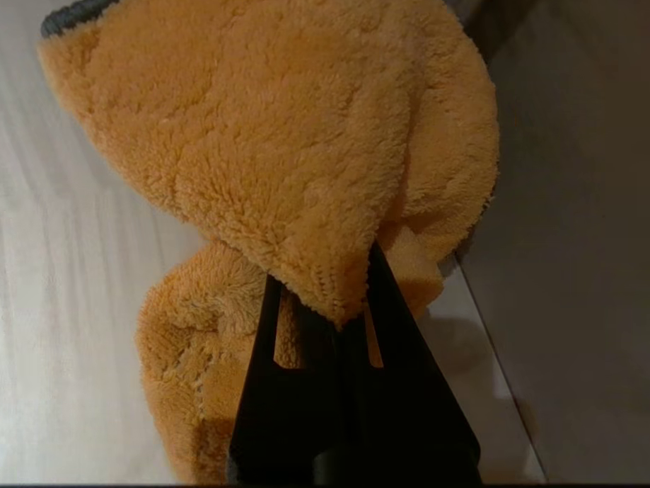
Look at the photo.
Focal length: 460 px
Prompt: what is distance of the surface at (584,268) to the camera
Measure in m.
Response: 0.17 m.

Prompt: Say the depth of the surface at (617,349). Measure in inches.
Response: About 7 in from the camera.

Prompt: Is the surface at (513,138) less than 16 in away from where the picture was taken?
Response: yes

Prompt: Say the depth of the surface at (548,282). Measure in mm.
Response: It's 195 mm away.

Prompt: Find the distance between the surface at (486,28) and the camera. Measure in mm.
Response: Its depth is about 177 mm.

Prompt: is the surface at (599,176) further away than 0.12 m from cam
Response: yes

